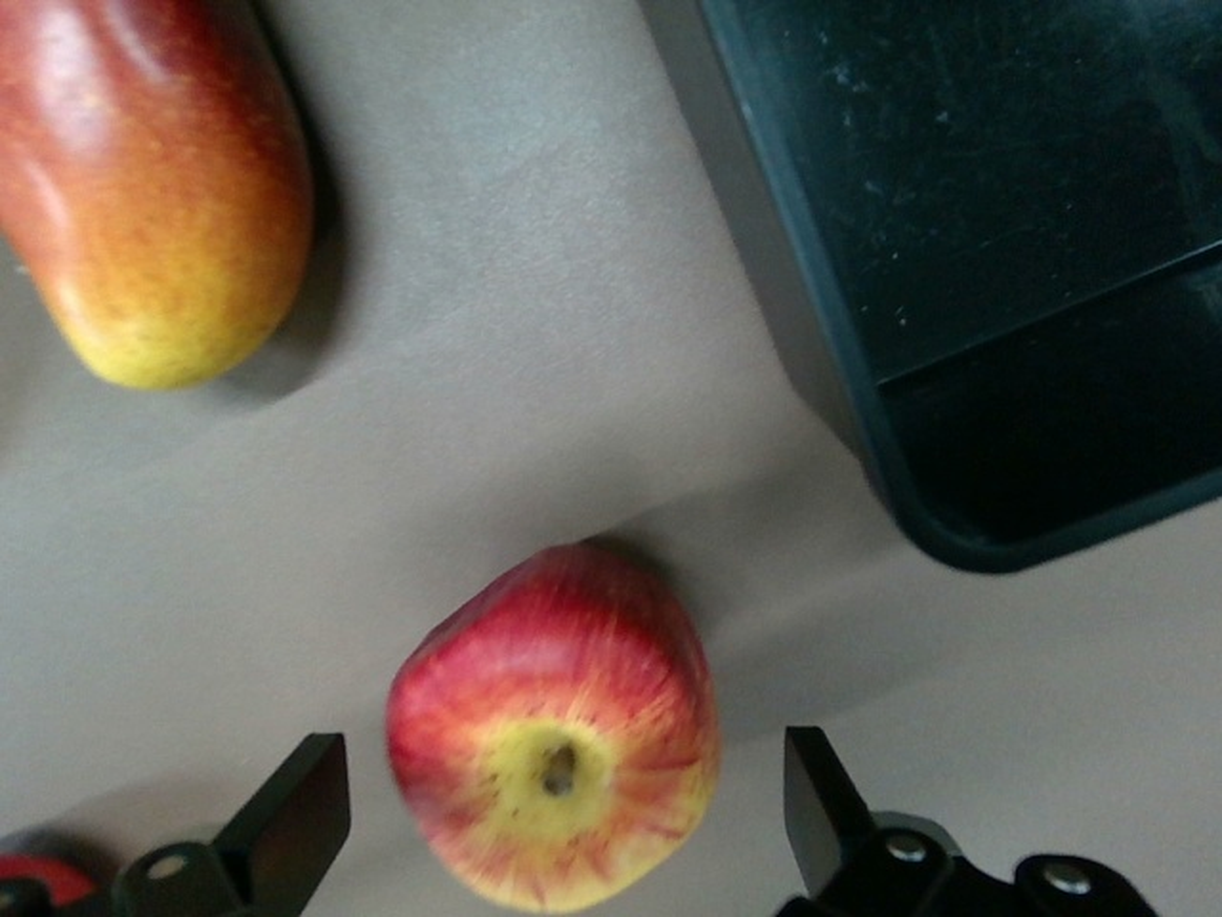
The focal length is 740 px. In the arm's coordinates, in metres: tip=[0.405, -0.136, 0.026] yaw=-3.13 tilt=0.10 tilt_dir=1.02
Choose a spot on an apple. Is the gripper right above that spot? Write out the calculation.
Apple: pixel (552, 755)
Spot straight below the gripper: (570, 746)
Gap right in the picture ≈ -0.001 m
Gap up in the picture ≈ 0.012 m
Picture right, in the arm's axes = (cos(yaw), sin(yaw)) = (cos(-3.13), sin(-3.13)) = (-1.000, -0.012)
Picture up, in the arm's axes = (-sin(yaw), cos(yaw)) = (0.012, -1.000)
Move = gap right * picture right + gap up * picture up = -0.001 * (-1.000, -0.012) + 0.012 * (0.012, -1.000) = (0.001, -0.012) m
New position = tip + move = (0.405, -0.136) + (0.001, -0.012) = (0.406, -0.148) m
Length of the move = sqrt(0.001^2 + (-0.012)^2) = 0.012 m
Lined up (within 0.02 m)? 0.012 < 0.02, so yes
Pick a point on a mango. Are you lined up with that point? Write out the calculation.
Mango: pixel (153, 184)
Spot straight below the gripper: (570, 746)
Gap right in the picture ≈ -0.073 m
Gap up in the picture ≈ 0.120 m
Picture right, in the arm's axes = (cos(yaw), sin(yaw)) = (cos(-3.13), sin(-3.13)) = (-1.000, -0.012)
Picture up, in the arm's axes = (-sin(yaw), cos(yaw)) = (0.012, -1.000)
Move = gap right * picture right + gap up * picture up = -0.073 * (-1.000, -0.012) + 0.120 * (0.012, -1.000) = (0.074, -0.119) m
New position = tip + move = (0.405, -0.136) + (0.074, -0.119) = (0.479, -0.255) m
Length of the move = sqrt(0.074^2 + (-0.119)^2) = 0.140 m
Lined up (within 0.02 m)? 0.140 >= 0.02, so no
